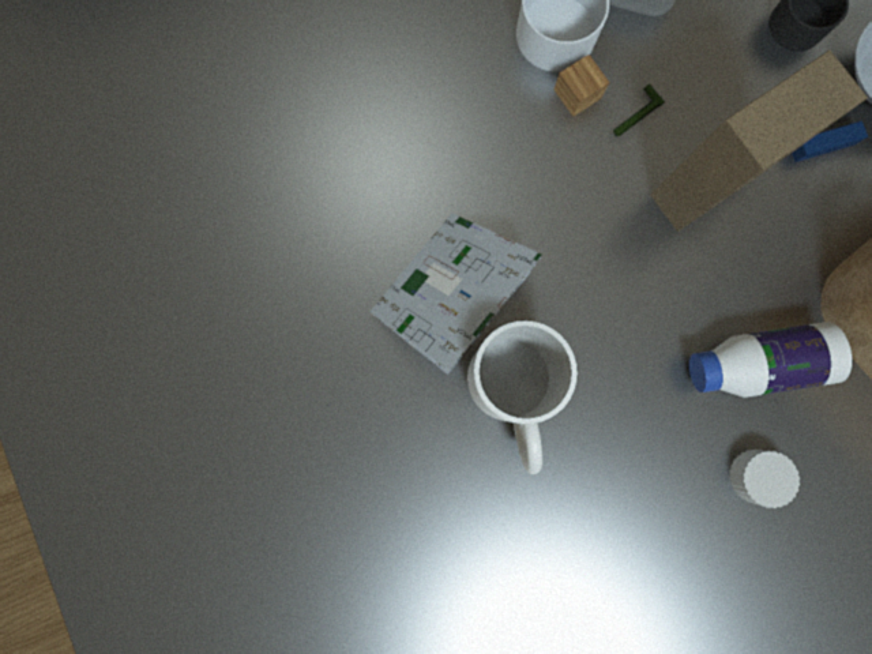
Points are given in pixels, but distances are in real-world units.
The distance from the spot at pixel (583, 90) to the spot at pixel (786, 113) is 0.170 metres.
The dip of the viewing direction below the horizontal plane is 83 degrees.
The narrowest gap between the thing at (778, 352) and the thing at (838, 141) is 0.135 metres.
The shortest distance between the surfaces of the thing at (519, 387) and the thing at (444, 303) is 0.006 metres.
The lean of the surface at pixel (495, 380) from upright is 90 degrees.
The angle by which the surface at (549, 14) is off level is 0 degrees.
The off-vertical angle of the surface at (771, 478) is 90 degrees.
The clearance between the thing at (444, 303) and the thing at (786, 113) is 0.119 metres.
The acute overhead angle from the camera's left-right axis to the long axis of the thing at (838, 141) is 17 degrees.
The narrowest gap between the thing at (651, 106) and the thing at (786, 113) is 0.054 metres.
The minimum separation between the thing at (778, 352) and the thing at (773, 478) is 0.042 metres.
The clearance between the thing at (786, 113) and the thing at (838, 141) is 0.036 metres.
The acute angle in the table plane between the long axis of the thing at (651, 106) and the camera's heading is 52 degrees.
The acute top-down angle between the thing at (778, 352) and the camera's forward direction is 81 degrees.
